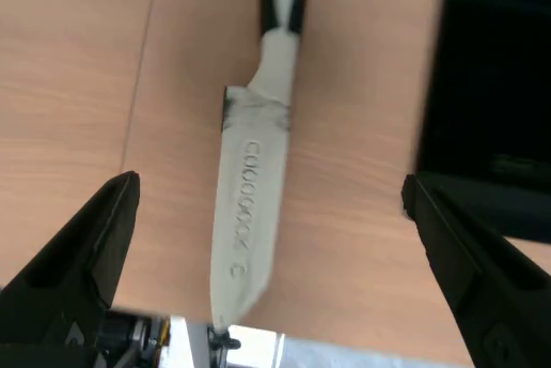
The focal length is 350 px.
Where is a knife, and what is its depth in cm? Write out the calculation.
Pixel: (255, 126)
Endpoints: (220, 161), (284, 168)
Span in the image = √((284 - 220)² + (168 - 161)²) = 64 px
Real span ≈ 4.5 cm
Depth = focal length × real span / span in the image = 350 × 4.5 / 64 = 24.6 cm
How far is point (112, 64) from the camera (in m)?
0.253
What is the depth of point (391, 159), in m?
0.257
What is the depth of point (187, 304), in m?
0.258
